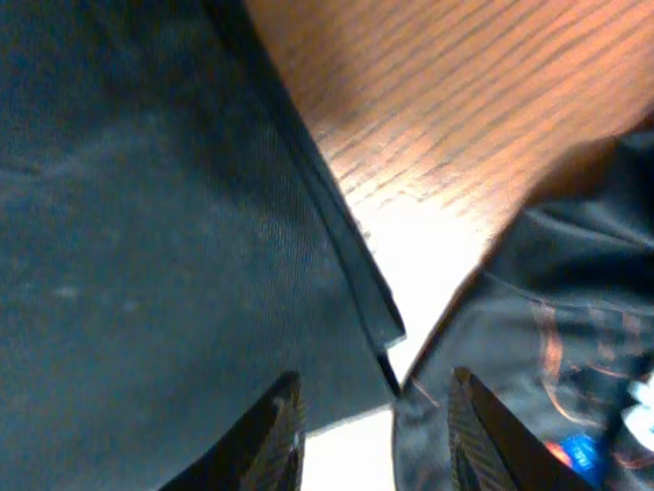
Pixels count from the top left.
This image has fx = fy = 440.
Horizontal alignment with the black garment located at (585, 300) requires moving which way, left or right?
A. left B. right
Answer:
B.
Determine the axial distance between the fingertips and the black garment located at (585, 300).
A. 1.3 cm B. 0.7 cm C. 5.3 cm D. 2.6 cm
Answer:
C.
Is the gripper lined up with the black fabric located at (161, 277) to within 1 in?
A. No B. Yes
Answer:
A.
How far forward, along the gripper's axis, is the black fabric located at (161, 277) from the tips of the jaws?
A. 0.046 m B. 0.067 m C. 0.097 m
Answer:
A.
